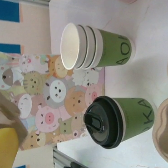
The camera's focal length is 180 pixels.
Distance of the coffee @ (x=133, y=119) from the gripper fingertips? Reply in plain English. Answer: Around 21.3 centimeters, I'd say.
